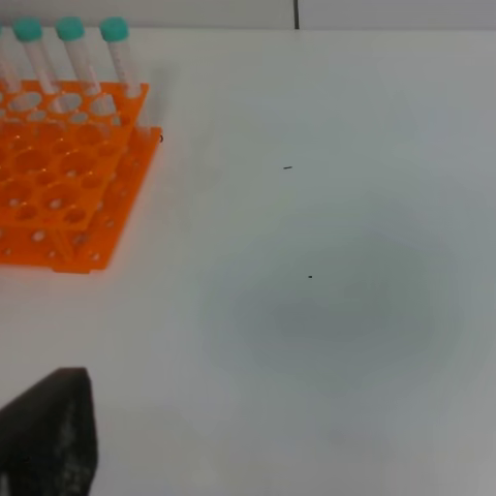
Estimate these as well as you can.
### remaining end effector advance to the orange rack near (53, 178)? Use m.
About 0.363 m.

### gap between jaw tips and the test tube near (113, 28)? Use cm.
43.1 cm away.

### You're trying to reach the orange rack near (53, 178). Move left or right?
The orange rack near (53, 178)? left.

